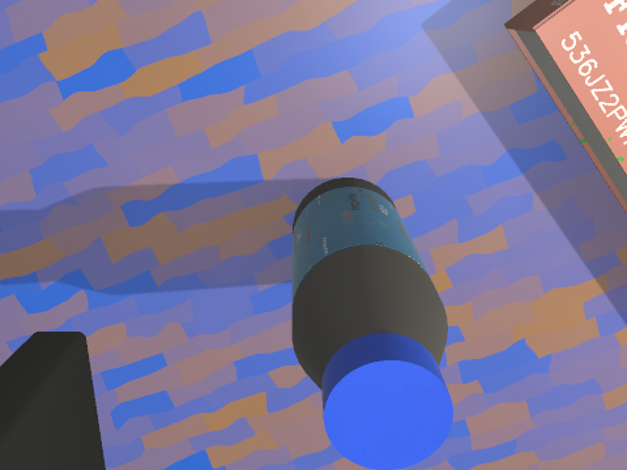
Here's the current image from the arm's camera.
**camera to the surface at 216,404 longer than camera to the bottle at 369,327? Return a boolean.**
true

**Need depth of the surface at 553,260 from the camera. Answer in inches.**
approximately 11.3in

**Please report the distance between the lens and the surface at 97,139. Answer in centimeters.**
approximately 26.4cm

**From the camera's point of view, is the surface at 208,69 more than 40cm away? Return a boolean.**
false

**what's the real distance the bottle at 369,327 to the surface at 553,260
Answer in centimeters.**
approximately 15.0cm

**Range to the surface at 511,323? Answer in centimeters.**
approximately 29.6cm

